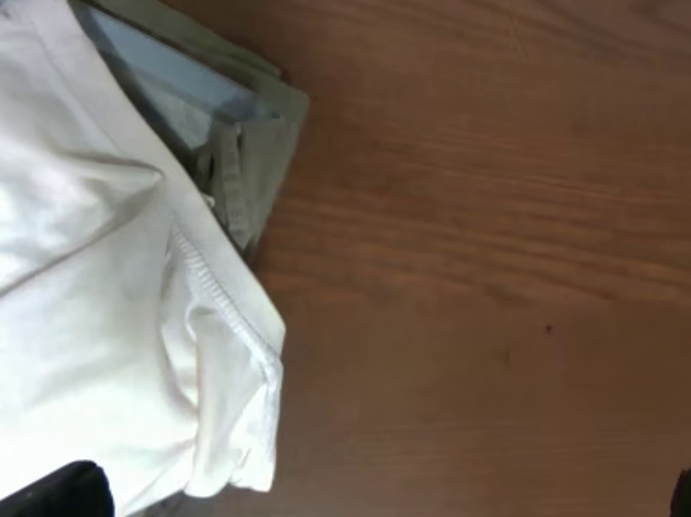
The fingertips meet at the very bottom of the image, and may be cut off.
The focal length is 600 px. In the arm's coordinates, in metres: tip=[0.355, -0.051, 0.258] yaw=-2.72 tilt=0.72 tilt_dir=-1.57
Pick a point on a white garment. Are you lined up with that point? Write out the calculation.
White garment: pixel (43, 327)
Going straight down, the gripper lands at: (253, 427)
Offset right in the image ≈ -0.083 m
Offset up in the image ≈ 0.038 m
Image right, in the arm's axes = (cos(yaw), sin(yaw)) = (cos(-2.72), sin(-2.72)) = (-0.912, -0.409)
Image up, in the arm's axes = (-sin(yaw), cos(yaw)) = (0.409, -0.912)
Move = offset right × image right + offset up × image up = -0.083 × (-0.912, -0.409) + 0.038 × (0.409, -0.912) = (0.091, -0.001) m
Target = tip + move = (0.355, -0.051) + (0.091, -0.001) = (0.446, -0.052) m
Length of the move = √(0.091² + (-0.001)²) = 0.091 m
Lined up (within 0.02 m)? 0.091 ≥ 0.02, so no
